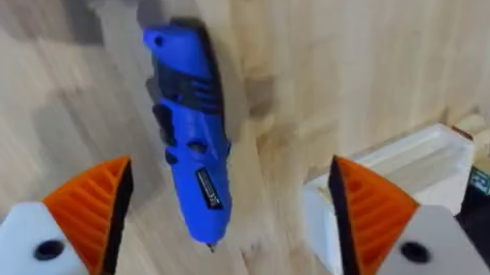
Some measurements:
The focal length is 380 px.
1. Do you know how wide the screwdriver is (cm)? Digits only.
4.7
